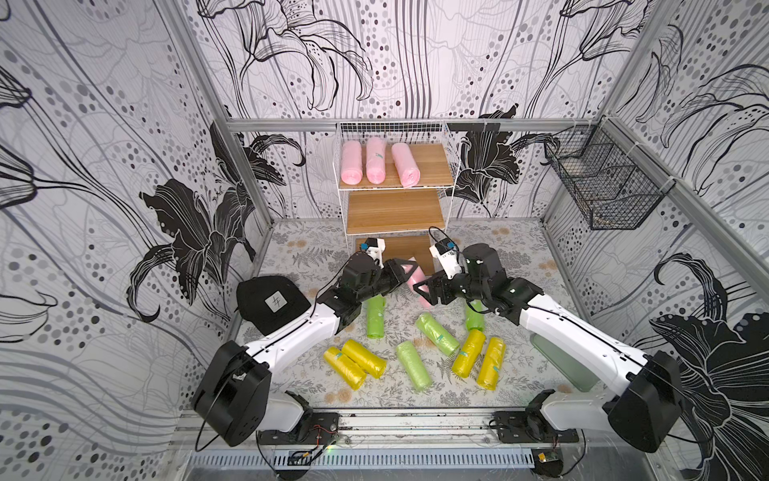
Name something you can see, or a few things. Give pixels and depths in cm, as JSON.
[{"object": "white slotted cable duct", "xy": [359, 458], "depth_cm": 71.6}]
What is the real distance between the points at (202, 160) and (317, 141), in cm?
35.0
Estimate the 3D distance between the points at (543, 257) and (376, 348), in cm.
71.1
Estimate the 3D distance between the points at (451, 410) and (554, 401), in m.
0.28
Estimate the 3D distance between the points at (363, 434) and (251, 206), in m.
0.90
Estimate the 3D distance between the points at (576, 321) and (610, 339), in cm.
5.0
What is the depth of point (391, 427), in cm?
76.6
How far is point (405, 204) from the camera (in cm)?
93.6
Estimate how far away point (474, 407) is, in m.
0.79
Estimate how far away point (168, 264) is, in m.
0.72
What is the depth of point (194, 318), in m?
0.83
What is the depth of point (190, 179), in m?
0.79
